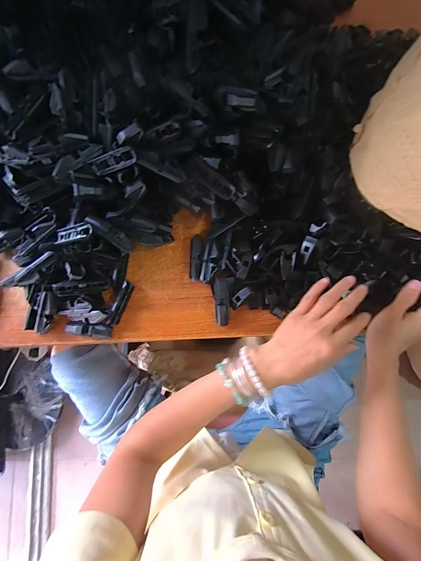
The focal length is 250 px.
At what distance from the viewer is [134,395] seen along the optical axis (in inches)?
18.39

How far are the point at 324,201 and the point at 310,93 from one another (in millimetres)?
139

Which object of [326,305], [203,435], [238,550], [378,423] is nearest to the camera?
[238,550]

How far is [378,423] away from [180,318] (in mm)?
308

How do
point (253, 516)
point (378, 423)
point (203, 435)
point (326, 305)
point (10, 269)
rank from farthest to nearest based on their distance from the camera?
point (10, 269), point (203, 435), point (378, 423), point (326, 305), point (253, 516)

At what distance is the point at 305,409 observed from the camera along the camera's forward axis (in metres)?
0.44

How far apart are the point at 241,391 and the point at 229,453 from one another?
144 mm

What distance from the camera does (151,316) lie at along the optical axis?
397 millimetres

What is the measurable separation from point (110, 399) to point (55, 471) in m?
0.79

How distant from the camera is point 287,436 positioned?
0.41 meters

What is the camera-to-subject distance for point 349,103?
1.304ft

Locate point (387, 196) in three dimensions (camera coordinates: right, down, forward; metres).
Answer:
(0.219, -0.105, 0.304)

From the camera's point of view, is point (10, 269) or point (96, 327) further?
point (10, 269)

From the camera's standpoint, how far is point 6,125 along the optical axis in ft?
1.02

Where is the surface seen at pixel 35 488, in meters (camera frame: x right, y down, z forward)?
(-0.646, 0.770, 0.905)

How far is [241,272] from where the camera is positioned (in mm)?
371

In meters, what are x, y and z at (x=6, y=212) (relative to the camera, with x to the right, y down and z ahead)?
(-0.304, -0.102, 0.366)

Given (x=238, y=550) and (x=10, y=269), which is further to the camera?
(x=10, y=269)

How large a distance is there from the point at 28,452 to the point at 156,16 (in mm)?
1311

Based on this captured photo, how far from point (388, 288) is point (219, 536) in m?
0.36

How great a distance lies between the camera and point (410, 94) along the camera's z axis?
253mm

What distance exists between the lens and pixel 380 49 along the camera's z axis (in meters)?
0.40

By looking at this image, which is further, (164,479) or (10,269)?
(10,269)
